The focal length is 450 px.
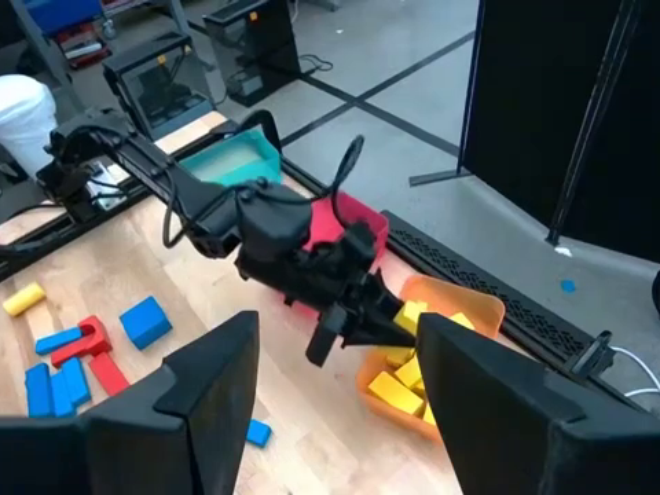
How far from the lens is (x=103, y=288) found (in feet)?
2.474

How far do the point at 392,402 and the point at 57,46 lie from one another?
14.310 feet

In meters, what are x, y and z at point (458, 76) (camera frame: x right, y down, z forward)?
(0.743, -0.996, 2.635)

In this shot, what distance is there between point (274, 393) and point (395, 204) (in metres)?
1.516

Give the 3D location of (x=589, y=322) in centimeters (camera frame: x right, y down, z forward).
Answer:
(84.8, 24.6, 150.5)

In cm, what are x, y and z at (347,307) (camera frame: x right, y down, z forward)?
(1.6, 6.0, 44.7)

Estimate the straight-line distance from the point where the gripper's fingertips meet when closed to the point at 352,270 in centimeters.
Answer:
35.4

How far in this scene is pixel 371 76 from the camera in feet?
9.154

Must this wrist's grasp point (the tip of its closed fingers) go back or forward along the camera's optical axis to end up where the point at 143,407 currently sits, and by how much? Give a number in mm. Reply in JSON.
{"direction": "back", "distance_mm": 52}

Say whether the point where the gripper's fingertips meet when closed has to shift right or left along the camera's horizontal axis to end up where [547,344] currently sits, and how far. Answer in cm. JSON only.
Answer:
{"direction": "right", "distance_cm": 26.3}

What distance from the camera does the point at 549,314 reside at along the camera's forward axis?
91.1 centimetres

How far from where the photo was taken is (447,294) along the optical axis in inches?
23.19

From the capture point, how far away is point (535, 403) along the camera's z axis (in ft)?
0.217

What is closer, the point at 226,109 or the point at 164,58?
the point at 164,58

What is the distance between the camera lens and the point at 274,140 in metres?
1.022

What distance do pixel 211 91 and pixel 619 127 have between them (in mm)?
2323

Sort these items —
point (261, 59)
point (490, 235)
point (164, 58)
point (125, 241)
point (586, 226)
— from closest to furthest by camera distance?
point (125, 241) → point (586, 226) → point (490, 235) → point (164, 58) → point (261, 59)

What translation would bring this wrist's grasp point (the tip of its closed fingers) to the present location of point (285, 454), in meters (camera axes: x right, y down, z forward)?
(-0.058, 0.230, 0.420)

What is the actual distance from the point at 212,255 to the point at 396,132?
2.039 meters

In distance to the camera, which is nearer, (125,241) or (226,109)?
(125,241)

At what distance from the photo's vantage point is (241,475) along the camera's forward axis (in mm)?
520

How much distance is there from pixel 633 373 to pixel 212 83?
108.33 inches

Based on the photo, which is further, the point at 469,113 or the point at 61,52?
the point at 61,52

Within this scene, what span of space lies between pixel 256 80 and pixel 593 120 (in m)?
1.956

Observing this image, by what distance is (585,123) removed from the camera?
1402mm

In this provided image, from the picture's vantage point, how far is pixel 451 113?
239.5cm

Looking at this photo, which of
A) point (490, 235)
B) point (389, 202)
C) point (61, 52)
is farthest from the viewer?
point (61, 52)
